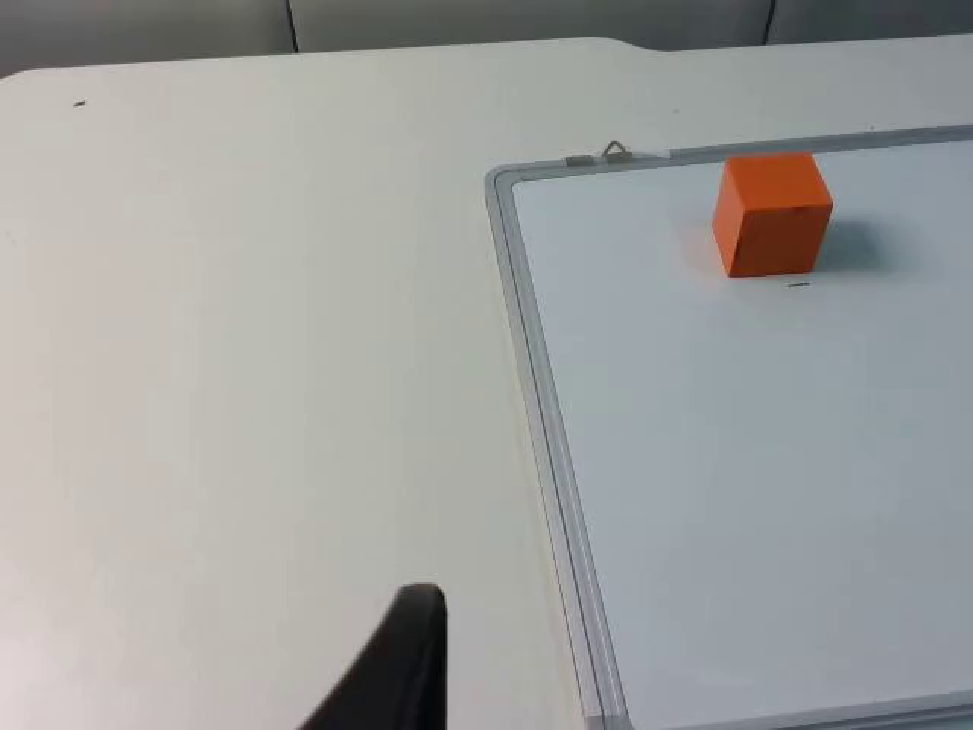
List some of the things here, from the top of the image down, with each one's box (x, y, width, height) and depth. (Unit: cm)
whiteboard: [511, 141, 462, 589], 45.6 cm
orange cube: [713, 154, 120, 123], 51.0 cm

